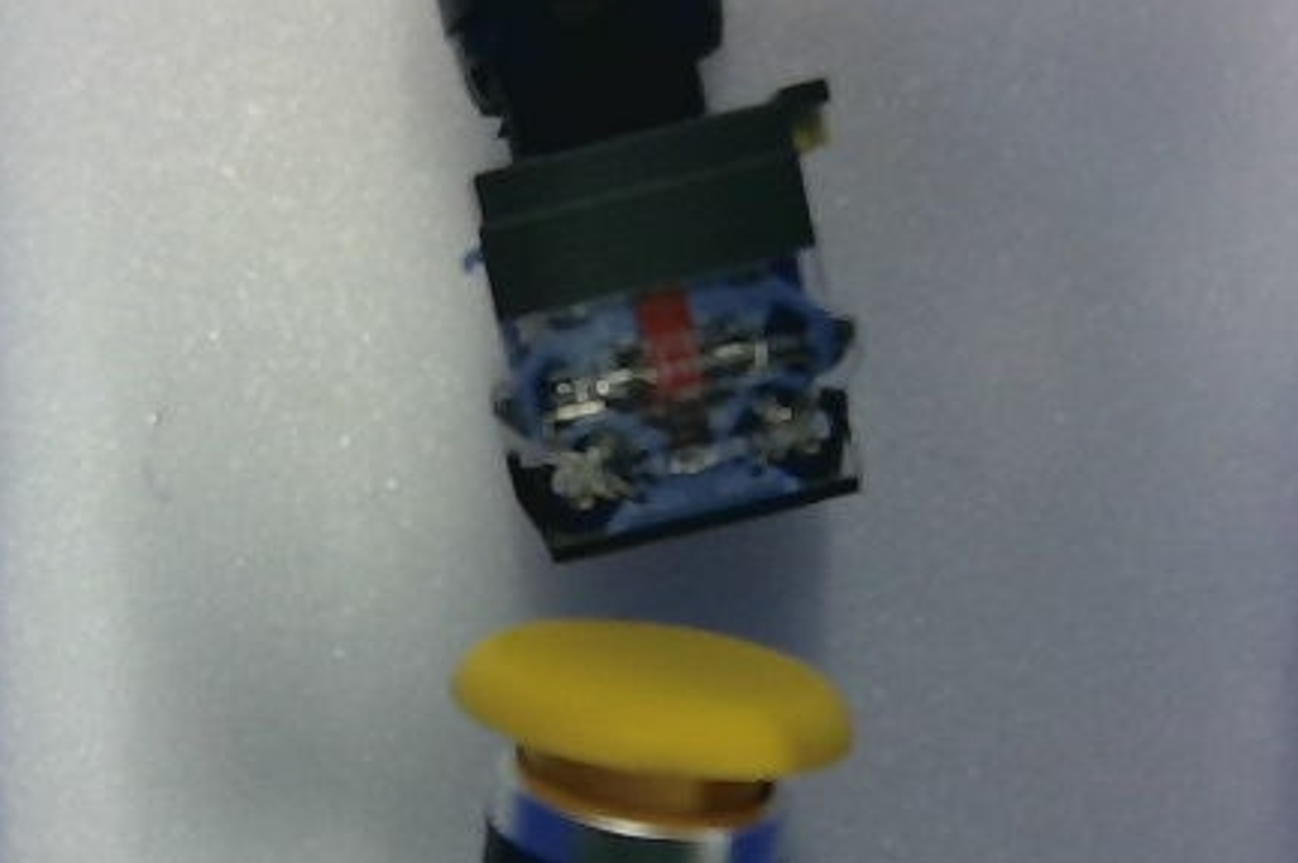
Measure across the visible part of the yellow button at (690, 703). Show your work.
Physical size ≈ 3.9 cm
Endpoints: (457, 676), (850, 722)
Size in pixels = √((850 - 457)² + (722 - 676)²) = 396 px
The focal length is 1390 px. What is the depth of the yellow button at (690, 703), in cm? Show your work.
Depth = focal length · physical size / size in pixels = 1390 · 3.9 / 396 = 13.7 cm
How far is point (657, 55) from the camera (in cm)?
13.9
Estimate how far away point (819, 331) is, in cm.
13.9
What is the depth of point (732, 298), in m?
0.138
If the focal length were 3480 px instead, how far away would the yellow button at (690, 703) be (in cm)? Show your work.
Depth = focal length · physical size / size in pixels = 3480 · 3.9 / 396 = 34.3 cm
